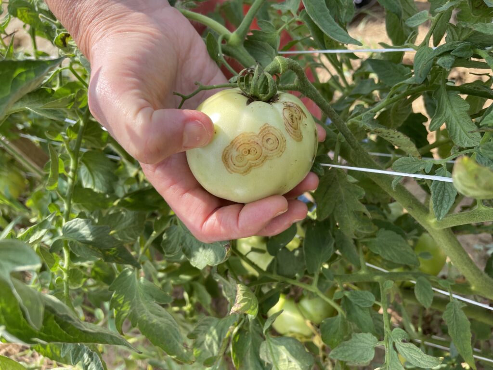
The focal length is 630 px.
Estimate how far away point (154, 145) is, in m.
0.364
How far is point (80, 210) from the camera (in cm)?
54.0
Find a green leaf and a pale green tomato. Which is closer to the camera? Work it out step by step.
Green leaf: pixel (147, 313), depth ≈ 45.4 cm
Pale green tomato: pixel (254, 146), depth ≈ 37.2 cm
Depths: 37.2 < 45.4
Closer: pale green tomato
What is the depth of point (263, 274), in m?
0.514
